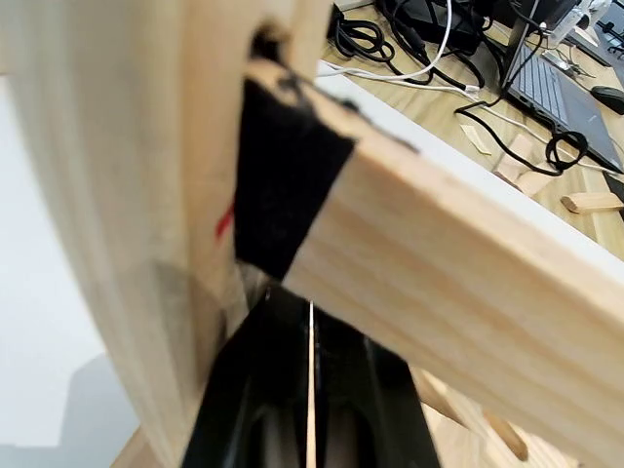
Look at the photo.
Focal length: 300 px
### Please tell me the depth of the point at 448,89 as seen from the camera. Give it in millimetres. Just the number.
420

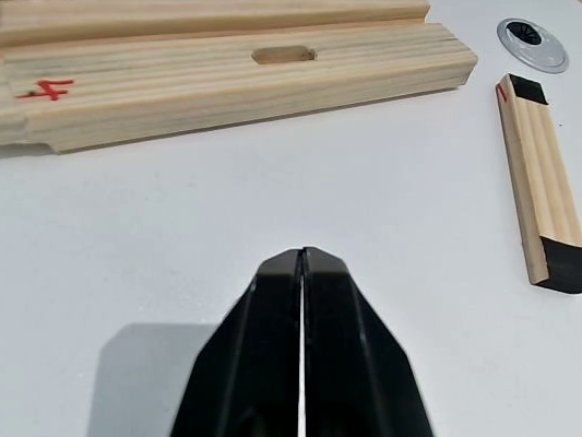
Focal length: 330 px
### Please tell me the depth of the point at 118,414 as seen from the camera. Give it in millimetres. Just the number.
96

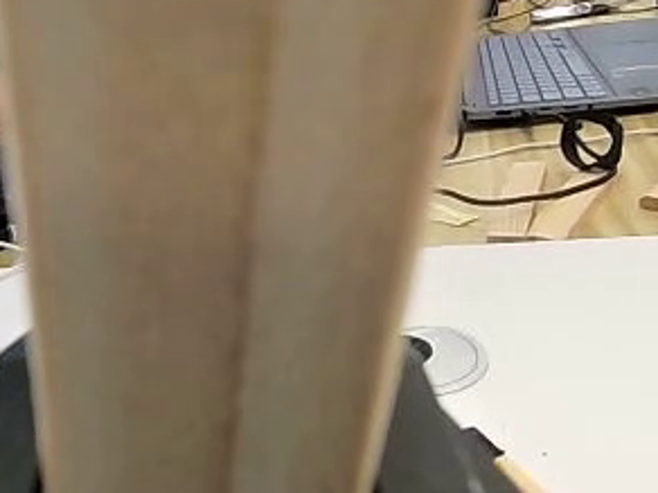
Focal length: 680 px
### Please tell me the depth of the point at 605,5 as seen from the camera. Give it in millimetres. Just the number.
829

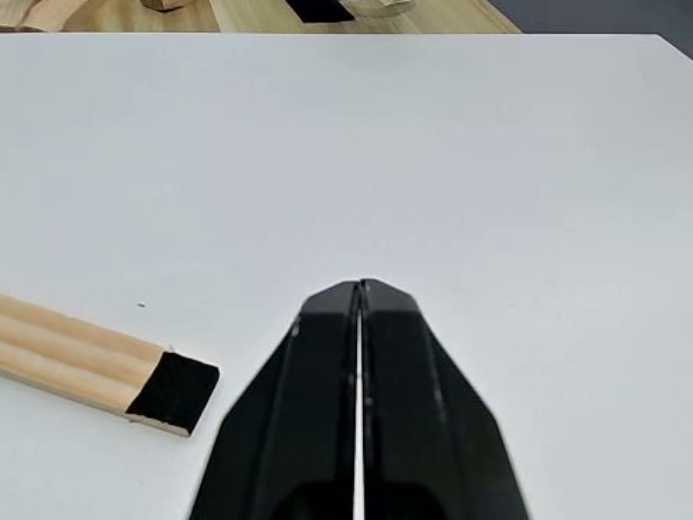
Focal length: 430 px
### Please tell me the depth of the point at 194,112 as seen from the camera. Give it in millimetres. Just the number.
251

